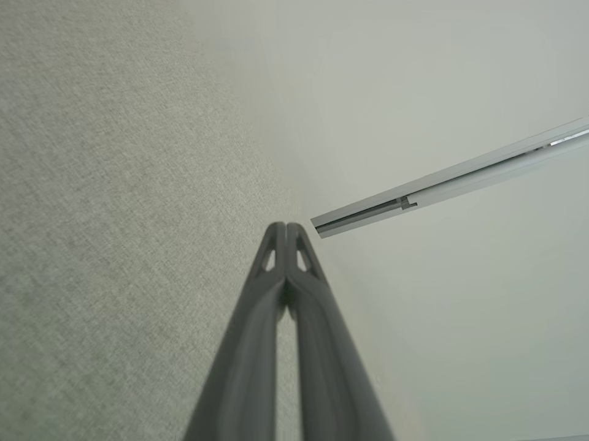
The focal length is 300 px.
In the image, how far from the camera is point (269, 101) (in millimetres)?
667

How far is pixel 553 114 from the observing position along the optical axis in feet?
1.87

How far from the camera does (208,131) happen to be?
279mm

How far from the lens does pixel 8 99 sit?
13.6 cm

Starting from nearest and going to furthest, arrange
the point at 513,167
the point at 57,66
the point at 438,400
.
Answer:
the point at 57,66 < the point at 513,167 < the point at 438,400

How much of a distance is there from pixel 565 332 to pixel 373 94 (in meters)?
0.75

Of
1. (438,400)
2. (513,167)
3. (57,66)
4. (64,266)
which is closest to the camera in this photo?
(64,266)

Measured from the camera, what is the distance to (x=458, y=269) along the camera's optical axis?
0.78m

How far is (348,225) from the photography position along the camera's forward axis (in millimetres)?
799

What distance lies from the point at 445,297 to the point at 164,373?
2.735ft

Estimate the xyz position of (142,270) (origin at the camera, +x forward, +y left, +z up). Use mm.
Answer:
(168, 85, -28)

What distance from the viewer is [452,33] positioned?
53.9 centimetres

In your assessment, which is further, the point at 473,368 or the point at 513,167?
the point at 473,368

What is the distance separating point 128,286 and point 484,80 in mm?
681

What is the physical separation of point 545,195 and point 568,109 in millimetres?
186

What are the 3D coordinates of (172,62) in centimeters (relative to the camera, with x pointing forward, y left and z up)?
(27.2, 11.3, 14.7)

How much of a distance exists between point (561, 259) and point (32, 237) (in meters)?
0.95

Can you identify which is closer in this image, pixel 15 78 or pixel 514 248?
pixel 15 78

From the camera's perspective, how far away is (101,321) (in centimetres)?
14.2

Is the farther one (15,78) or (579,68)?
(579,68)

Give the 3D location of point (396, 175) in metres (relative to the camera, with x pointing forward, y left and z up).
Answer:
(0.690, -0.234, 0.104)

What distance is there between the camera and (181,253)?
19.5cm

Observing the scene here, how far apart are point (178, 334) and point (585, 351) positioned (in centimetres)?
100.6
